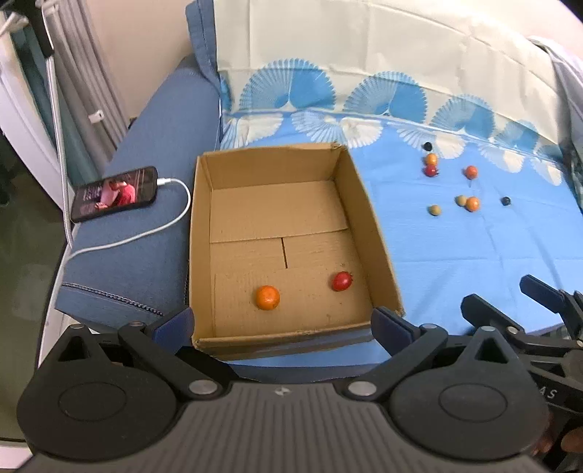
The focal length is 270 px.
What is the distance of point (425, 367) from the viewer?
70mm

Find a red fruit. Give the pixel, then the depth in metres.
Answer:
(341, 280), 0.432 metres

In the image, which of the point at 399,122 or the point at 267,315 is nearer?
the point at 267,315

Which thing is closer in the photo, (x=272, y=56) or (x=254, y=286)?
(x=254, y=286)

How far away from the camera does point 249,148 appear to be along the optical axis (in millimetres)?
475

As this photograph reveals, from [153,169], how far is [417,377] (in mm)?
444

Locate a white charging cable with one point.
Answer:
(146, 233)

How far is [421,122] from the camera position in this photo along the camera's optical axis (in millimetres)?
717

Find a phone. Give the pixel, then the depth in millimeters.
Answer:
(115, 193), 365 millimeters

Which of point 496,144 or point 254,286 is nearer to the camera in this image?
point 254,286

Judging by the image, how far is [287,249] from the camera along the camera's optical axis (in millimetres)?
491

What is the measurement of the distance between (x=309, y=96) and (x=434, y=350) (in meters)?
0.752

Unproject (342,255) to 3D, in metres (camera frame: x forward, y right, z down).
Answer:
(0.484, 0.105, 0.022)

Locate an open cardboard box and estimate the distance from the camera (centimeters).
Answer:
(368, 233), 42.9 centimeters

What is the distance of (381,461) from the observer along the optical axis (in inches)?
1.42

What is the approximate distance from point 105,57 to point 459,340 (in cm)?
117.4

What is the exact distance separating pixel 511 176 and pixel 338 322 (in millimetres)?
783

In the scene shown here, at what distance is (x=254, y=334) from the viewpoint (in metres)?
0.409

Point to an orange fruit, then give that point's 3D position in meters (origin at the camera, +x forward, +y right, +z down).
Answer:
(267,297), at (0.408, -0.026, 0.082)

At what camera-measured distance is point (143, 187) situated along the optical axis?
373 millimetres

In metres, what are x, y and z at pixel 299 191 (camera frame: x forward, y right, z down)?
(0.554, 0.031, -0.107)

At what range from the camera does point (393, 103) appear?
68.0cm
